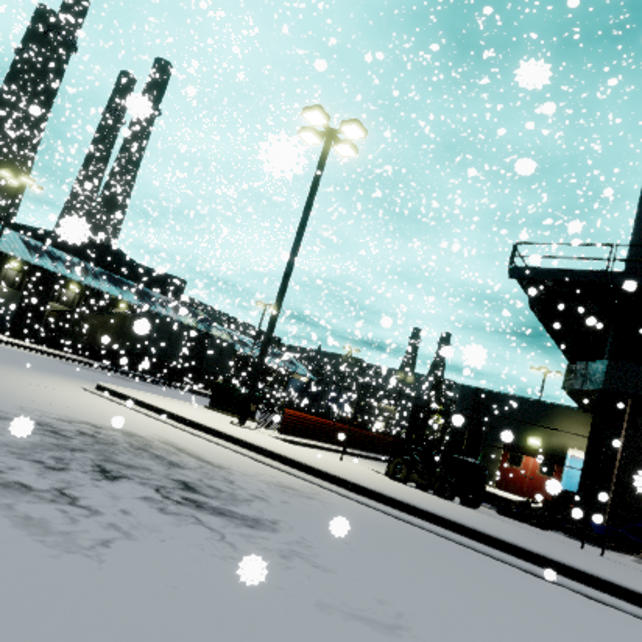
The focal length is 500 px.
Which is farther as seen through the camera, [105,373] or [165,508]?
[105,373]

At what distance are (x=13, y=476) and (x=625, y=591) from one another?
24.7 feet

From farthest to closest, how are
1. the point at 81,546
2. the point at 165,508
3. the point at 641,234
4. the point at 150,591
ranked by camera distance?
the point at 641,234 > the point at 165,508 > the point at 81,546 > the point at 150,591

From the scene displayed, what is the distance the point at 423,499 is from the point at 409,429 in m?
4.00

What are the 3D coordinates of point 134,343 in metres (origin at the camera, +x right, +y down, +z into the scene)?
(-12.66, 1.64, 33.72)

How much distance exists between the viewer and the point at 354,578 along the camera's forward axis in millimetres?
4382

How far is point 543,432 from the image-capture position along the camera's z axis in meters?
25.6

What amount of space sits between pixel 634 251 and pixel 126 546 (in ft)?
65.4

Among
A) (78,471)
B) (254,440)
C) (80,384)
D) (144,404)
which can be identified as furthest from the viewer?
(80,384)

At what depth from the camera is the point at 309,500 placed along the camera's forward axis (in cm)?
756

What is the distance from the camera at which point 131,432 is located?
30.1ft

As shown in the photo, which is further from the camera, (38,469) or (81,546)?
(38,469)

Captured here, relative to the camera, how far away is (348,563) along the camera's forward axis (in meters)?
4.76

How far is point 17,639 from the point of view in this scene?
2.12m

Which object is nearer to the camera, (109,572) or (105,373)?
(109,572)

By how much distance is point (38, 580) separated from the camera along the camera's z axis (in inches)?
105

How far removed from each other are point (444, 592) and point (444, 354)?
2.50 meters

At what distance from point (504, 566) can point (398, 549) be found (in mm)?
1965

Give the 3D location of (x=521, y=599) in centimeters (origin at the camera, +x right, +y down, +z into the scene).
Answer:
(219, 306, 534)

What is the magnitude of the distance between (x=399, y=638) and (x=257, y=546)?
1588mm

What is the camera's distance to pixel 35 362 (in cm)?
2064

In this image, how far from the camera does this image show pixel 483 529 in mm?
7831

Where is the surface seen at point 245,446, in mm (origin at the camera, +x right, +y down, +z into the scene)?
(-1702, 2857, 11088)
